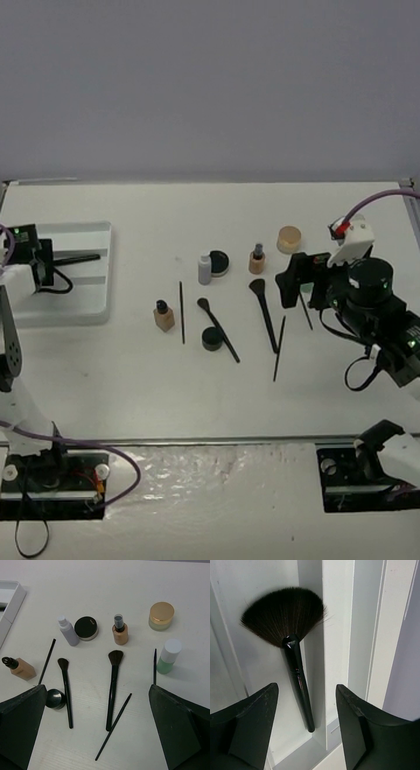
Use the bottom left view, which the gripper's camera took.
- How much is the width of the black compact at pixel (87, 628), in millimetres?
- Best guess: 60 mm.
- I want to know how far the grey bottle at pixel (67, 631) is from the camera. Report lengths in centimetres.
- Somewhere near 40.7 cm.
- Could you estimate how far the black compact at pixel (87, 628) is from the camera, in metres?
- About 0.453 m.
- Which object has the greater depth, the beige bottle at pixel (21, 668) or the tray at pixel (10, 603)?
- The tray is more distant.
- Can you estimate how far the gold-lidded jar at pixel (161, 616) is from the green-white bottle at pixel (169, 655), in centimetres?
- The distance is about 13.8 cm.
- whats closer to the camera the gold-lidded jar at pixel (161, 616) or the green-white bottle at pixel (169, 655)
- The green-white bottle sits closer.
